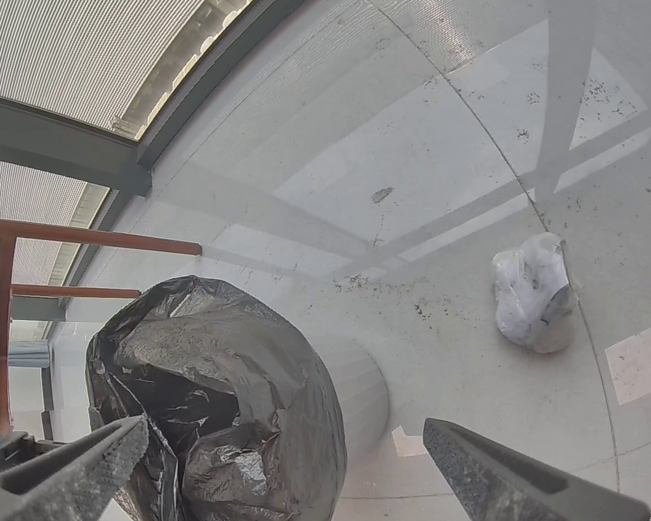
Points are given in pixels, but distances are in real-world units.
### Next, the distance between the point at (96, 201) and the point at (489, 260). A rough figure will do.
I get 129 cm.

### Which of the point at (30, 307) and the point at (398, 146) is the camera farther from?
The point at (30, 307), I'd say.

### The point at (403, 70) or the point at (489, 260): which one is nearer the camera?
The point at (489, 260).

